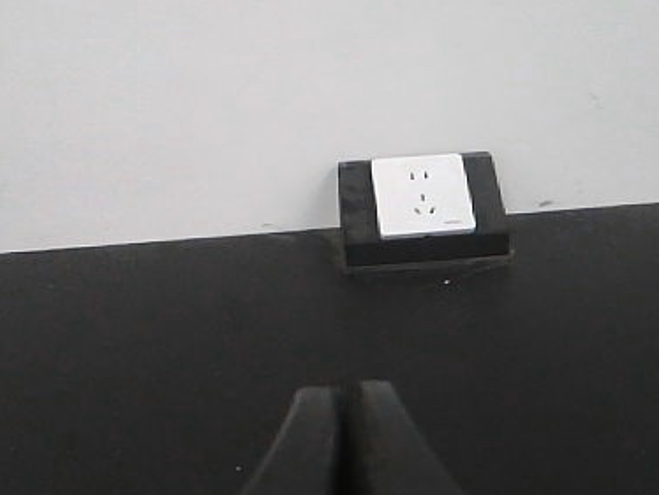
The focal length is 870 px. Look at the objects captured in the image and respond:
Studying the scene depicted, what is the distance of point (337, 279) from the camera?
74.3cm

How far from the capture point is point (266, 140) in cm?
80.1

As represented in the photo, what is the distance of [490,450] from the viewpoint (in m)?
0.53

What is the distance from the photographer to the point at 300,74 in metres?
0.78

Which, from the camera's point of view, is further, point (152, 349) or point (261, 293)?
point (261, 293)

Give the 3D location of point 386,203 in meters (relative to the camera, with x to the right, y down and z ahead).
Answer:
(0.051, -0.039, 0.767)

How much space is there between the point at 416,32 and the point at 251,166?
0.20 meters

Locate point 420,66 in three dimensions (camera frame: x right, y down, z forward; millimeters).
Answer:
(82, -164, 776)

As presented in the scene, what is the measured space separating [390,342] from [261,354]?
0.315 ft

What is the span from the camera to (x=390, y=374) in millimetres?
612

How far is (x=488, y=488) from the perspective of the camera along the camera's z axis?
50.0 centimetres

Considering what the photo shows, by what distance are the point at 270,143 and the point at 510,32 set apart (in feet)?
0.78

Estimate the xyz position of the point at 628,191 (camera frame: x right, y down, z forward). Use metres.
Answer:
(0.290, -0.055, 0.838)

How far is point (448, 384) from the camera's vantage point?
595mm

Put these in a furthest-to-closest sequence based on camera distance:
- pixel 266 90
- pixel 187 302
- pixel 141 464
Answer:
pixel 266 90, pixel 187 302, pixel 141 464

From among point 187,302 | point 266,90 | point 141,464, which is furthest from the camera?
point 266,90

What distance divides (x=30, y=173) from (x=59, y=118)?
62 millimetres

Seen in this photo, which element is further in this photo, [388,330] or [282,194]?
[282,194]

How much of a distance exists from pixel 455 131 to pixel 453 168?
0.04 meters

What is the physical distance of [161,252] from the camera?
0.81 metres

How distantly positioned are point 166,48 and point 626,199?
45.8cm

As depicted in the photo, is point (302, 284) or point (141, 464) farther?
point (302, 284)

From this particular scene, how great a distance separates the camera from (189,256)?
80.2 cm
